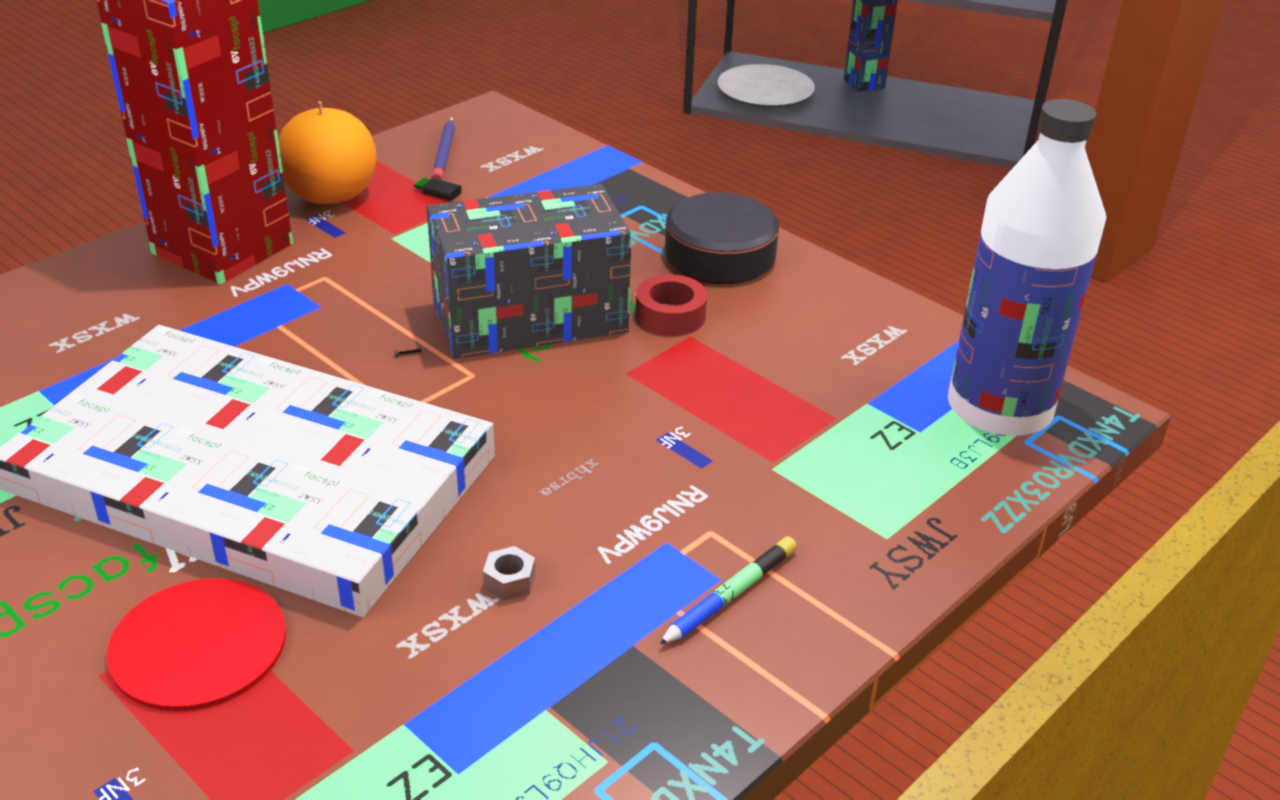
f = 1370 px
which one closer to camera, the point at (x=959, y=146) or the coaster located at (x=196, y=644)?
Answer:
the coaster located at (x=196, y=644)
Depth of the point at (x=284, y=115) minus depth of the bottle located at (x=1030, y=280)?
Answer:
200.2 cm
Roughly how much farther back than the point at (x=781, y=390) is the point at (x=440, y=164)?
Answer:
22.2 cm
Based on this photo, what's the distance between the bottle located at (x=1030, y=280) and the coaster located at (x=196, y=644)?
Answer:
51.3 cm
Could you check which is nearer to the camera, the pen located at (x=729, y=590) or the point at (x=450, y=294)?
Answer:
the pen located at (x=729, y=590)
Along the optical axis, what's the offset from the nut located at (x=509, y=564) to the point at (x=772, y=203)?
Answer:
180.7 cm
